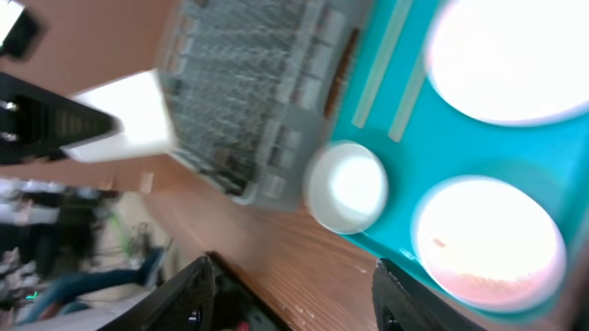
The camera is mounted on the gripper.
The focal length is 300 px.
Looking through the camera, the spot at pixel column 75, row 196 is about 313.7 centimeters away.
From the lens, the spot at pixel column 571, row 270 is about 27.1 centimeters away.
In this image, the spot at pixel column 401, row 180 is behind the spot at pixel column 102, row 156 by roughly 13.1 centimeters.
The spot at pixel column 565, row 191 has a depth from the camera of 28.4 centimeters.
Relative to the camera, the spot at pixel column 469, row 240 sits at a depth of 31.8 centimeters.
